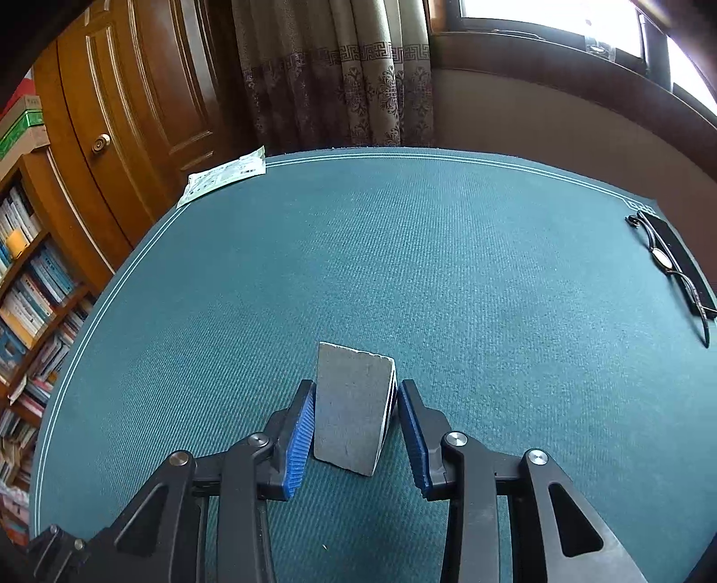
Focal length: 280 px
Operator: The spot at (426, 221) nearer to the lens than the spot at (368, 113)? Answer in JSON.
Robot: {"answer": true}
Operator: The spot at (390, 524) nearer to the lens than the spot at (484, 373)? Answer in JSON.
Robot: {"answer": true}
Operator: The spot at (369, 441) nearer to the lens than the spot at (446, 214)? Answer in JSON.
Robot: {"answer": true}
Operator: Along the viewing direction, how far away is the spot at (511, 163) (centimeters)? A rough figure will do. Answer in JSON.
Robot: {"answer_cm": 28}
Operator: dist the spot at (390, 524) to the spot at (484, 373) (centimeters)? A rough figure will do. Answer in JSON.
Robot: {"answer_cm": 9}
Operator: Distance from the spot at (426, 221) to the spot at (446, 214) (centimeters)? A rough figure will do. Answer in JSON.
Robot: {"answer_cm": 2}
